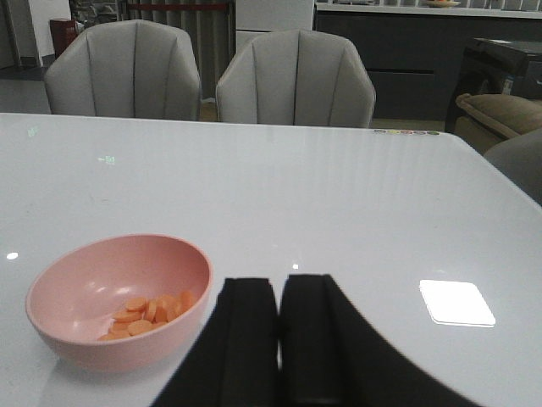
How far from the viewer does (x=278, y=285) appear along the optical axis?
1.367 ft

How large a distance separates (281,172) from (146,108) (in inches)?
33.44

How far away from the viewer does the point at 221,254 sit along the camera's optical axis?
461 mm

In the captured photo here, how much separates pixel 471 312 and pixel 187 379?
1.264 feet

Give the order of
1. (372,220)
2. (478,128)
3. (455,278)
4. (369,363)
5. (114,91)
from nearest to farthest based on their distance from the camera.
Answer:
(369,363) → (455,278) → (372,220) → (114,91) → (478,128)

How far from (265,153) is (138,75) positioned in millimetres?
791

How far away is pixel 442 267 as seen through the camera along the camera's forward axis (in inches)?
17.93

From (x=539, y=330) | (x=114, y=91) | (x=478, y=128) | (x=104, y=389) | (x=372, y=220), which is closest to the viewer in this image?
(x=104, y=389)

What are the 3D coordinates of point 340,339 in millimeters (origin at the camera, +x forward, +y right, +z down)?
(84, 14, 29)

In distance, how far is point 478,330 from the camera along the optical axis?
372mm

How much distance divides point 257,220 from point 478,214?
11.78 inches

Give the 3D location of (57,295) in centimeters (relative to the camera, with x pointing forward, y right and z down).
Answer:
(33.8, -17.0, 8.2)

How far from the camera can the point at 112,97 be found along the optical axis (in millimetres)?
1360

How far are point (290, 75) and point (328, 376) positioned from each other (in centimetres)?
128.7

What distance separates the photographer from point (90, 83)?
1330 mm

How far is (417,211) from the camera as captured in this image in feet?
1.869

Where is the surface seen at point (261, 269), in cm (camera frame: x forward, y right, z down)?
(44.1, -0.8, 8.0)

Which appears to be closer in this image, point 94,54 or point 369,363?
point 369,363

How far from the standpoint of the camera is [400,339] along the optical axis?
358 millimetres

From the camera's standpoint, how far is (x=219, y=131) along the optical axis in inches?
33.84

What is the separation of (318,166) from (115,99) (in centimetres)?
91.7

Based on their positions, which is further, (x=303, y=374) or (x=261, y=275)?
(x=261, y=275)

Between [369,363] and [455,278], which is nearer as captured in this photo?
[369,363]
